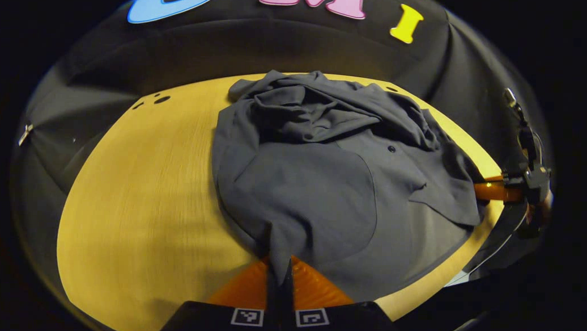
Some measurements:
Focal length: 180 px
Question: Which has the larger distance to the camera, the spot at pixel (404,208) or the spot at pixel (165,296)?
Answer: the spot at pixel (404,208)

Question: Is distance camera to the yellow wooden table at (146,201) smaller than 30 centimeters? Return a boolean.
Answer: true

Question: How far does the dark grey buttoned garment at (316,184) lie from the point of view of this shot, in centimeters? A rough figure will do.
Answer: ~19 centimeters

